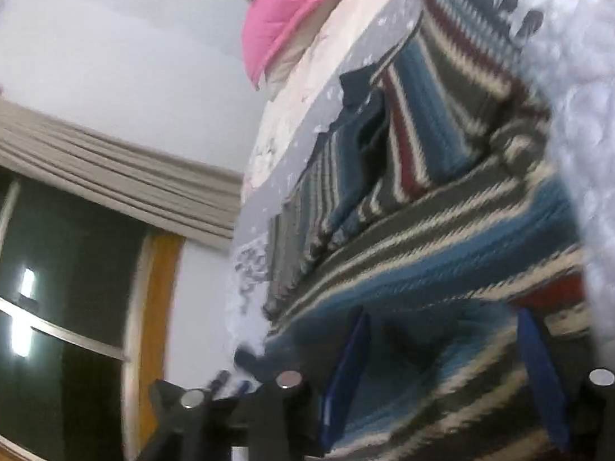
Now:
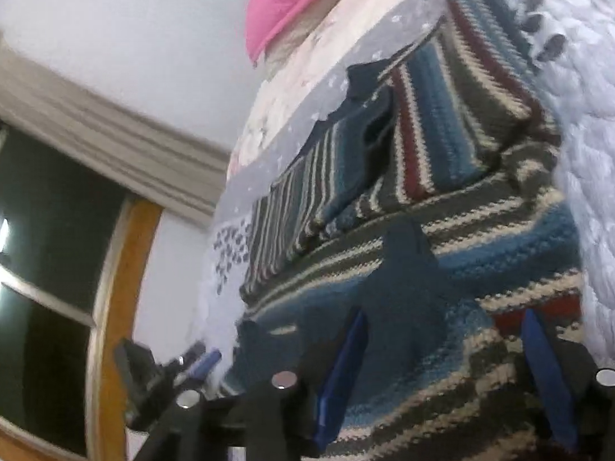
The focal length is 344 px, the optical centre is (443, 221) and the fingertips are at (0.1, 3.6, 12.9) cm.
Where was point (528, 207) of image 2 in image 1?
[521, 188]
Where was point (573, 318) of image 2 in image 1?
[576, 299]
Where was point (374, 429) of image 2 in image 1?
[392, 433]
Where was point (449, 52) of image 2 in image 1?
[430, 45]
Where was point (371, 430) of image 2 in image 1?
[389, 434]
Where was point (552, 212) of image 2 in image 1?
[544, 189]
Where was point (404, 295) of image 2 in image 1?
[408, 295]
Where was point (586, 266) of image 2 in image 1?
[587, 241]
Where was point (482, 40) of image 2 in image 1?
[458, 27]
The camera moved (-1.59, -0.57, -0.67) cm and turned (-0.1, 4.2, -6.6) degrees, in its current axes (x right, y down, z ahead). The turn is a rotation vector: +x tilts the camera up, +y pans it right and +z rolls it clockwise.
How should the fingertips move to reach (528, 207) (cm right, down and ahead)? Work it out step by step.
Match in image 1: (521, 188)
Lens distortion: small
With the camera's turn undone = (521, 188) rotated by (0.1, -4.2, 6.6) degrees = (498, 195)
Parallax in x = 498 - 528 = -30 px
Pixels from centre = 498 - 443 = 55 px
Depth = (focal length * move right - pixels from centre * move ahead) / parallax = (344 * (-1.59) - 55 * (-0.67)) / (-30) = (-546.96 - (-36.85)) / (-30) = -510.11 / (-30) = 17.0 cm
Right of the camera = (x - centre x) * depth / focal length = (528 - 443) * 17.0 / 344 = 4.2 cm
Down from the camera = (y - centre y) * depth / focal length = (207 - 221) * 17.0 / 344 = -0.7 cm
From the fingertips = (right, down, depth) - fingertips = (4.2, -0.7, 17.0) - (0.1, 3.6, 12.9) = (4.1, -4.3, 4.1) cm
Would the fingertips close on that exact spot? no
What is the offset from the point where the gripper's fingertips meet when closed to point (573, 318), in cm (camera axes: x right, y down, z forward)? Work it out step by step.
Match in image 1: (576, 299)
Lens distortion: noticeable, but triangulation still works here
With the camera's turn undone = (576, 299) rotated by (0.1, -4.2, 6.6) degrees = (538, 309)
Parallax in x = 538 - 573 = -35 px
Pixels from centre = 538 - 443 = 95 px
Depth = (focal length * move right - pixels from centre * move ahead) / parallax = (344 * (-1.59) - 95 * (-0.67)) / (-35) = (-546.96 - (-63.65)) / (-35) = -483.31 / (-35) = 13.8 cm
Right of the camera: about 5.7 cm
Down from the camera: about 4.2 cm
From the fingertips = (right, down, depth) - fingertips = (5.7, 4.2, 13.8) - (0.1, 3.6, 12.9) = (5.6, 0.6, 0.9) cm
Would the fingertips close on that exact spot? no
